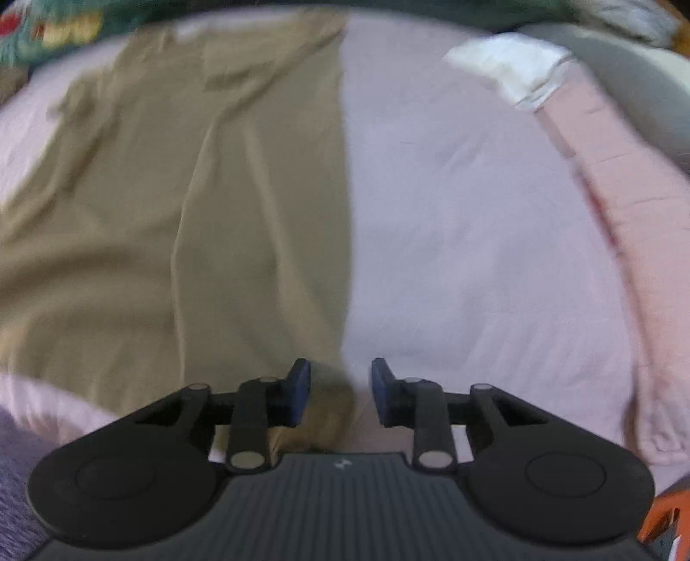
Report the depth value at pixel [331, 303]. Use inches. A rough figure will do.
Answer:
6
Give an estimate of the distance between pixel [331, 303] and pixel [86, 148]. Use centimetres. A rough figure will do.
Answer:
29
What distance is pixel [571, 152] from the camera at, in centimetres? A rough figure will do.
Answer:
27
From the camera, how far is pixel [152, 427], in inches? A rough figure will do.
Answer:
2
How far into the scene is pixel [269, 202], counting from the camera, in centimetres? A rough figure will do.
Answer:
19
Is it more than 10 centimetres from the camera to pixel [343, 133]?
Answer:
yes
